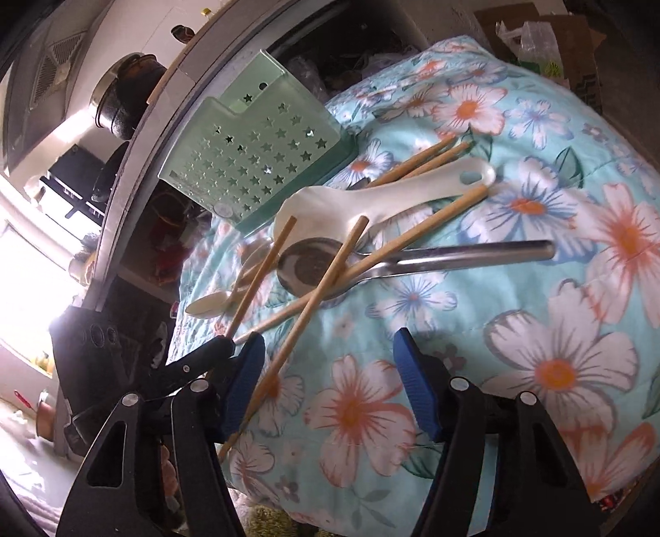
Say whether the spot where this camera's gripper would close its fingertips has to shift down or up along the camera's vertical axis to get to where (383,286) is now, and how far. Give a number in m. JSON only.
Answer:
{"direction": "up", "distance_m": 0.029}

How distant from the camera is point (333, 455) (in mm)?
105

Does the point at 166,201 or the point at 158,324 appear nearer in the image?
the point at 166,201

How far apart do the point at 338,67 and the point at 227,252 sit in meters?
0.660

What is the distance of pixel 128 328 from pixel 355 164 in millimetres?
1617

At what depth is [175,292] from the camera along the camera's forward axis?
104.3 centimetres

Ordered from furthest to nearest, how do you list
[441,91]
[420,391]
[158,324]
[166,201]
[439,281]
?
[158,324]
[166,201]
[441,91]
[439,281]
[420,391]

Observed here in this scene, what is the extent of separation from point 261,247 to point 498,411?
0.797 ft

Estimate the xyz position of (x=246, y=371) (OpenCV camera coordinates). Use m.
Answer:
(-0.032, 0.040, 0.093)

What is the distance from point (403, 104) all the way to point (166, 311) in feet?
4.782

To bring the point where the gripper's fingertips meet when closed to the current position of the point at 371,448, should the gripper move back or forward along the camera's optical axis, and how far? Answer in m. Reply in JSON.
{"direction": "back", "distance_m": 0.033}

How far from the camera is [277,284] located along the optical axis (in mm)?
210

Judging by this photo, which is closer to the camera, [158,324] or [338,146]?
[338,146]

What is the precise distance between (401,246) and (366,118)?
0.182 metres

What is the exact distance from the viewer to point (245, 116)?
18.0 cm

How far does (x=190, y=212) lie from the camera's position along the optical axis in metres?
0.905

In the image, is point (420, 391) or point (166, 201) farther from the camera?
point (166, 201)

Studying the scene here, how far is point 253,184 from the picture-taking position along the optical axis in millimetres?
239

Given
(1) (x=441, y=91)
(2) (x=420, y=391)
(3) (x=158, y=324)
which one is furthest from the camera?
(3) (x=158, y=324)

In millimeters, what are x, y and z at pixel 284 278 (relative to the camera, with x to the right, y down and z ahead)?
(-32, 4, 187)

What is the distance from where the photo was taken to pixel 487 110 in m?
0.125

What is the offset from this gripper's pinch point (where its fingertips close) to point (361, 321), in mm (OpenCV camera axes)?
(19, -9, 15)

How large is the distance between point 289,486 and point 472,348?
0.123 m

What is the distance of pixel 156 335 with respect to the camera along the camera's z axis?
1.208m

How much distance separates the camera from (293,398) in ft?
0.471

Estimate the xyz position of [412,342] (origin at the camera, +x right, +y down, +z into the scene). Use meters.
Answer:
(0.036, 0.029, 0.100)

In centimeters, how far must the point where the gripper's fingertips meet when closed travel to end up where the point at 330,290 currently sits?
4.0
